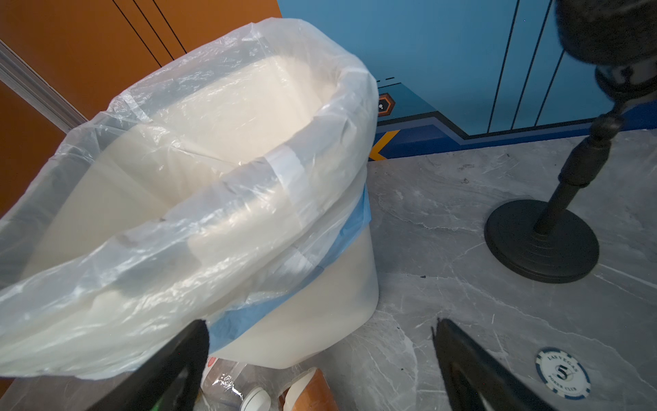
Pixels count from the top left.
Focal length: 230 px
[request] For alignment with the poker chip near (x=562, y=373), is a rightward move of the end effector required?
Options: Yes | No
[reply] Yes
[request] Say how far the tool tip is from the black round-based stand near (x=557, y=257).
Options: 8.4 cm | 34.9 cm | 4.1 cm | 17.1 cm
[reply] 34.9 cm
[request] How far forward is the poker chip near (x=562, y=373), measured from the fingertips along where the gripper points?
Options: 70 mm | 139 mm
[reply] 70 mm
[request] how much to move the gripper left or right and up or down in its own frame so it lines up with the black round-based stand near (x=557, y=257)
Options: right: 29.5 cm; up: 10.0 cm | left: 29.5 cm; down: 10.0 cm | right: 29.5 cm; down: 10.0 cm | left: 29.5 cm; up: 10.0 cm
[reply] right: 29.5 cm; down: 10.0 cm
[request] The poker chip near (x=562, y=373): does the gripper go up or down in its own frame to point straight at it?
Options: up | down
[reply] down
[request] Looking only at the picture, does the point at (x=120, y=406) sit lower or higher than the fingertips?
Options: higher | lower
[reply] lower
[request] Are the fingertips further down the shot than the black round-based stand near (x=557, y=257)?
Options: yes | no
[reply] yes
